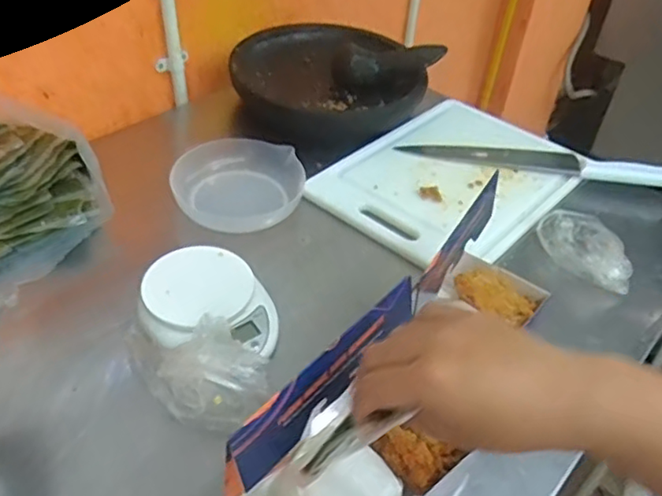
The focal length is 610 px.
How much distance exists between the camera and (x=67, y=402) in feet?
1.715

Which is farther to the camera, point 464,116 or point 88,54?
point 464,116

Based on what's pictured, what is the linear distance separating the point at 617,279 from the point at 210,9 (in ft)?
2.262

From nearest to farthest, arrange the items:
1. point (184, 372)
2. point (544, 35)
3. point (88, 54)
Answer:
point (184, 372), point (88, 54), point (544, 35)

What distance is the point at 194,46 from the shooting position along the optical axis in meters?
0.930

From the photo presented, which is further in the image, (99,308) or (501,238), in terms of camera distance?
(501,238)

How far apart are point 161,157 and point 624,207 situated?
0.668m

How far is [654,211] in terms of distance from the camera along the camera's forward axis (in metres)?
0.817

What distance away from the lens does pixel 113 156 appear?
90.5 centimetres

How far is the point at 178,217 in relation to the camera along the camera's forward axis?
2.392 ft

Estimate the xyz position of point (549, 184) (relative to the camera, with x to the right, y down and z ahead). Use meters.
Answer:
(0.283, -0.082, 0.793)

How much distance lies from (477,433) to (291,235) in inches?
17.59

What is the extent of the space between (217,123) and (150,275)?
0.463m

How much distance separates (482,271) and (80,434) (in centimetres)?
39.7

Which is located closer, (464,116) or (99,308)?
(99,308)

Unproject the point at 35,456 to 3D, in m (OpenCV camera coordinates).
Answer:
(-0.239, 0.168, 0.494)

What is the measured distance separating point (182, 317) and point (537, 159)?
1.748 feet

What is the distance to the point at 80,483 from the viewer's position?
0.483 m

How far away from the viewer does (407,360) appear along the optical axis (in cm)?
32.0

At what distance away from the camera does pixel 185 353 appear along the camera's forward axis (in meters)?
0.505

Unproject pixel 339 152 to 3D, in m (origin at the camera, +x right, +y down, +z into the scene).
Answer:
(0.011, -0.133, 0.851)

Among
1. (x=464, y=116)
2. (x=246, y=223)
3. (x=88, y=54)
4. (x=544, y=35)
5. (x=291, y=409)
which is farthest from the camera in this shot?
(x=544, y=35)

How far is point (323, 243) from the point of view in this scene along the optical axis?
0.712 m
